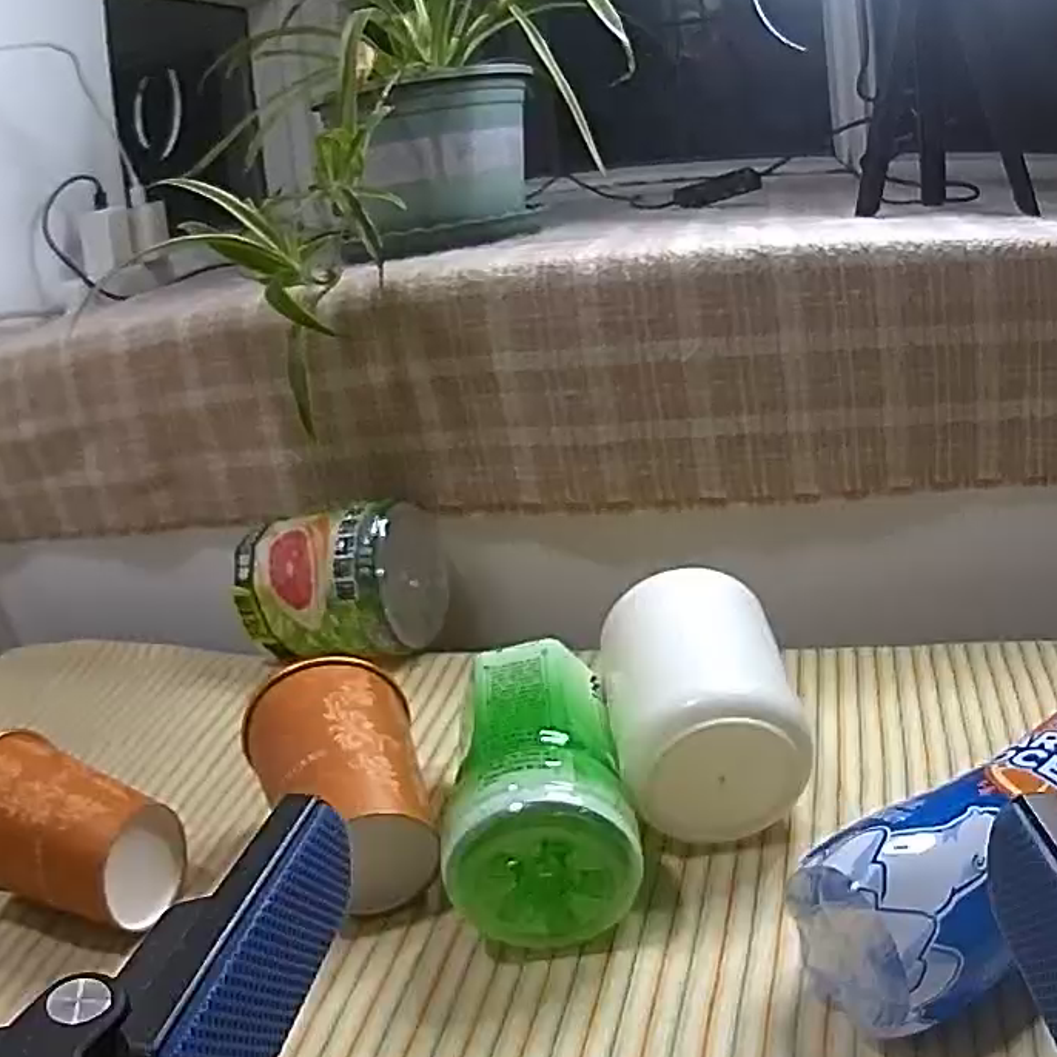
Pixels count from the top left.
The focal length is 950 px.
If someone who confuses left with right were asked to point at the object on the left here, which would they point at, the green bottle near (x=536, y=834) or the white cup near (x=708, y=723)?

The white cup.

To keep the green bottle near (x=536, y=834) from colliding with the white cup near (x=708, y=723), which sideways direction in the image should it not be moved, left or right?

Right.

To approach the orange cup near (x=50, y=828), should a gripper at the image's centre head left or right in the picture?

Left.

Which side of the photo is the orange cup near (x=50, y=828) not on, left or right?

Right.

